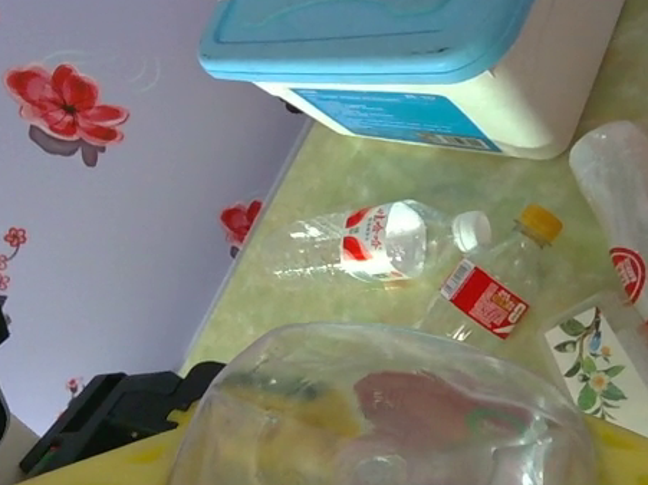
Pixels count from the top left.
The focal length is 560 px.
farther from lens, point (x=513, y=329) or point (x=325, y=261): Point (x=325, y=261)
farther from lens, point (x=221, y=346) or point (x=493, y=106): Point (x=221, y=346)
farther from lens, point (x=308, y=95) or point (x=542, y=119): Point (x=308, y=95)
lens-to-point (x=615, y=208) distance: 35.1 centimetres
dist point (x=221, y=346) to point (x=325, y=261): 19.9 centimetres
